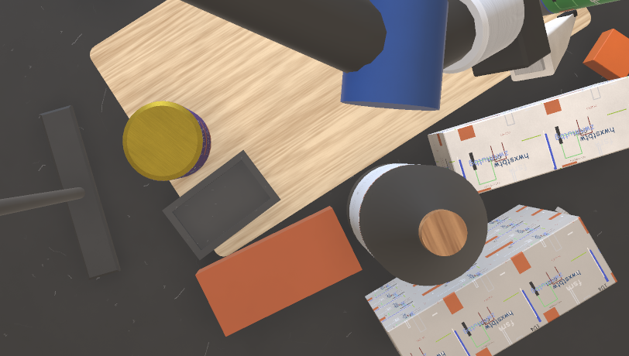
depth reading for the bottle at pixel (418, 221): 724 mm
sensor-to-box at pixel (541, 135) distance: 920 mm
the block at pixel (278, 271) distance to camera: 966 mm
